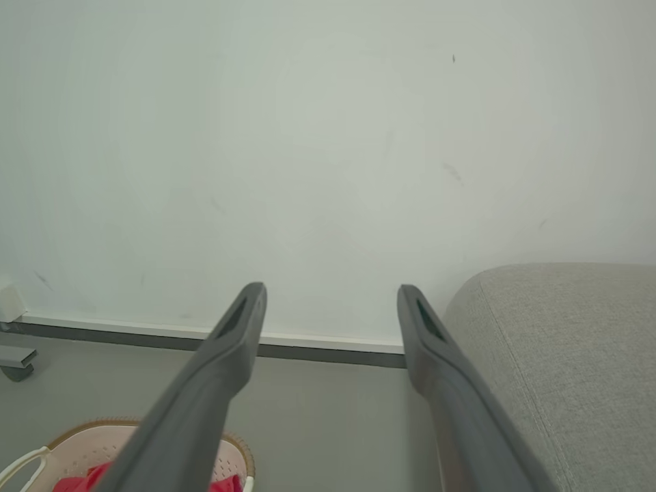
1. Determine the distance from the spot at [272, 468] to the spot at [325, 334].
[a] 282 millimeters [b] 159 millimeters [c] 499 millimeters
[a]
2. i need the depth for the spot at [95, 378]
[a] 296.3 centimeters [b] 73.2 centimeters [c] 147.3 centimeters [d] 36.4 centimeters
[b]
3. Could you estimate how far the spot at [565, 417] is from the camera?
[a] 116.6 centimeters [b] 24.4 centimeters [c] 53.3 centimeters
[b]
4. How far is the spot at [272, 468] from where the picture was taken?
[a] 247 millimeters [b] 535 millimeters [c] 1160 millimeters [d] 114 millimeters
[b]
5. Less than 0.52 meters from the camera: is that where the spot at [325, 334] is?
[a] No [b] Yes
[a]
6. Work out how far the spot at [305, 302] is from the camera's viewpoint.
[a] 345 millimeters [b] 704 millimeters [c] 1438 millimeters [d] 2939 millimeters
[b]
